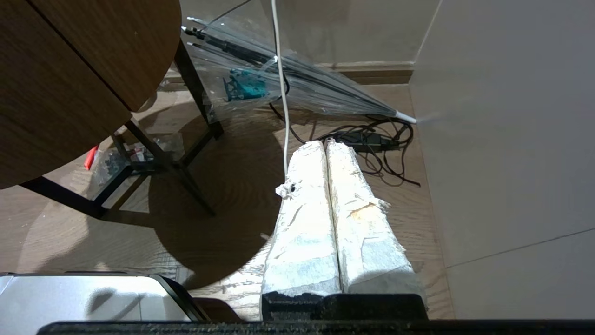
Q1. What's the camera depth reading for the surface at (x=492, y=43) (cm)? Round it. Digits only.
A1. 47

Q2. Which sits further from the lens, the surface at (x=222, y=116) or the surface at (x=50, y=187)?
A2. surface at (x=222, y=116)

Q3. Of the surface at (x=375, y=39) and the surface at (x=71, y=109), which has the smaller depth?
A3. surface at (x=71, y=109)

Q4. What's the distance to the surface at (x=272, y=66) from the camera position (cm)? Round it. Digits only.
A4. 68

